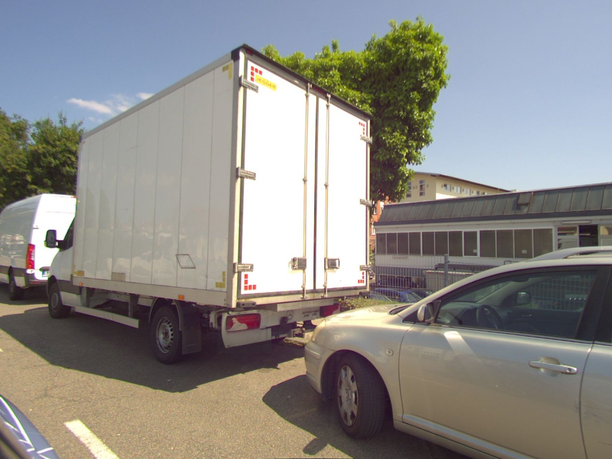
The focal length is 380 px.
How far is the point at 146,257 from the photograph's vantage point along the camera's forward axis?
185 inches

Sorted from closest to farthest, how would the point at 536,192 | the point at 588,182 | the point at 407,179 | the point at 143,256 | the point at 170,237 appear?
the point at 170,237, the point at 143,256, the point at 407,179, the point at 588,182, the point at 536,192

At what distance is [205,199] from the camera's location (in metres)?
3.97

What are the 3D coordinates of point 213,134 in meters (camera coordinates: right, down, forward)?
(-0.94, -0.94, 3.91)

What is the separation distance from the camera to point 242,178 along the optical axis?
3.66 meters

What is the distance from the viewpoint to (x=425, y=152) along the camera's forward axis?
7.83 metres

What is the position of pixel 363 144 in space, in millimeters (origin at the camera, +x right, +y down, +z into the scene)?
(790, -1149, 5246)

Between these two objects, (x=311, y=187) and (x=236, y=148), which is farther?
(x=311, y=187)

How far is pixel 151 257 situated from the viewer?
460 centimetres

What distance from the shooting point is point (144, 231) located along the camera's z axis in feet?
15.7

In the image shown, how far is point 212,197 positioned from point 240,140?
0.64 metres

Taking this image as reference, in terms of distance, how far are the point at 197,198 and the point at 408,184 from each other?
532 cm

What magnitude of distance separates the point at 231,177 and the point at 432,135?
223 inches

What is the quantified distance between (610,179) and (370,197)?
2561cm

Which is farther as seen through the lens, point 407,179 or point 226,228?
point 407,179

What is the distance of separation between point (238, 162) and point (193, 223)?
89cm

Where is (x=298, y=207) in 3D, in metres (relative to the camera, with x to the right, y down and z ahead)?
(-0.08, -0.24, 4.25)

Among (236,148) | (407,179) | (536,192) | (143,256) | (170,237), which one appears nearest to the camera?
(236,148)

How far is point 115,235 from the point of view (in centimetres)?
540

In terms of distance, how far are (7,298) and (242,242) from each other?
28.1ft

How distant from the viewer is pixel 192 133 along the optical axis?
4206 mm

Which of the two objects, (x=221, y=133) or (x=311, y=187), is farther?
(x=311, y=187)

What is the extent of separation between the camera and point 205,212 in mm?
3945
